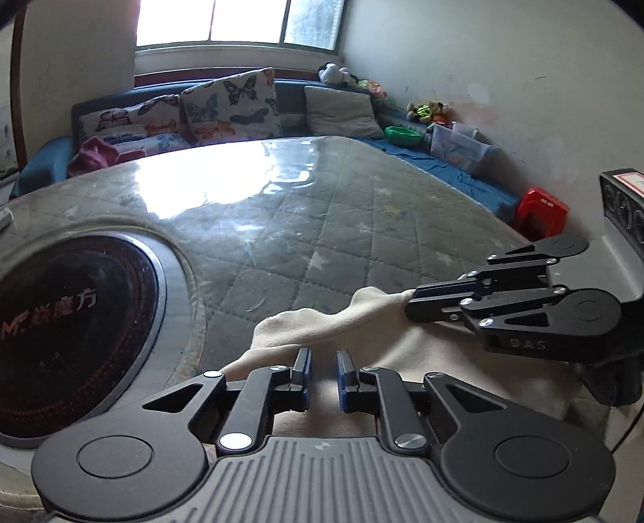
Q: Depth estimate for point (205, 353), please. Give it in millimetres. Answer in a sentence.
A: Measured from the camera, point (205, 353) is 173 millimeters away.
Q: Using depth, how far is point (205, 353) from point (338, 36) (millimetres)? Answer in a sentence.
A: Measured point to point, point (205, 353) and point (338, 36) are 3388 millimeters apart.
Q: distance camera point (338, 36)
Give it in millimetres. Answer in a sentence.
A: Point (338, 36) sits 2320 millimeters from the camera.
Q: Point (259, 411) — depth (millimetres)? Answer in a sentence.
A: The depth of point (259, 411) is 75 millimeters.
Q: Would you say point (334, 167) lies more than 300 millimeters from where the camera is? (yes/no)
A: Yes.
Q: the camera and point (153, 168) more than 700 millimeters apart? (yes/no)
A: No.
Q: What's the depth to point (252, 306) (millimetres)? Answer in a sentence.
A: Point (252, 306) appears at a camera distance of 210 millimeters.
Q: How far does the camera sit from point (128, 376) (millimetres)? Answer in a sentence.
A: Looking through the camera, point (128, 376) is about 154 millimeters away.
